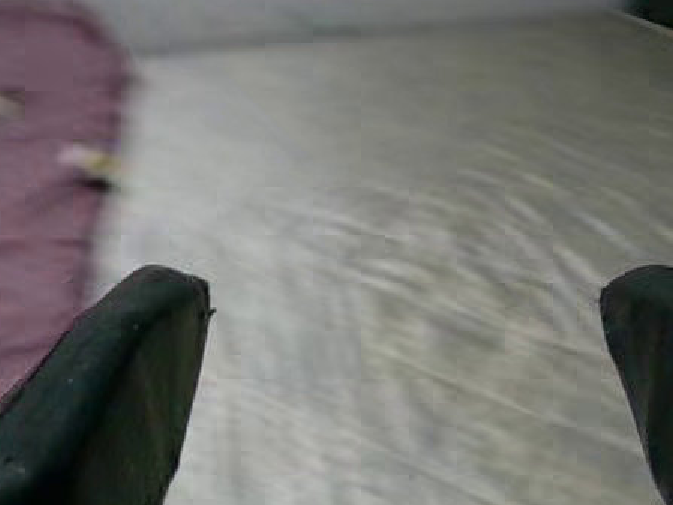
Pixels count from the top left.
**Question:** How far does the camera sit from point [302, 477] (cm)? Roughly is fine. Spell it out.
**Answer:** Forty-seven centimetres.

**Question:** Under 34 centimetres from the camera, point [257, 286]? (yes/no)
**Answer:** No.

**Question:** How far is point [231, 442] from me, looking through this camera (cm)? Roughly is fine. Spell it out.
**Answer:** Fifty centimetres.

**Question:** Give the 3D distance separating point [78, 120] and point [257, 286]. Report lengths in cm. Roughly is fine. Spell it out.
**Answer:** Fifty centimetres.

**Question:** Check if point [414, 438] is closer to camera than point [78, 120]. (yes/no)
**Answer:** Yes.

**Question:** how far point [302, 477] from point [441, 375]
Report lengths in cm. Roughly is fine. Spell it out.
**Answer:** Fifteen centimetres.

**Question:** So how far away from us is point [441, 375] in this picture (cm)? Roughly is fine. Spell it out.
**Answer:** Fifty-five centimetres.

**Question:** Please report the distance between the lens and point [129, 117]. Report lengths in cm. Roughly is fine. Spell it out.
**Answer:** One hundred two centimetres.

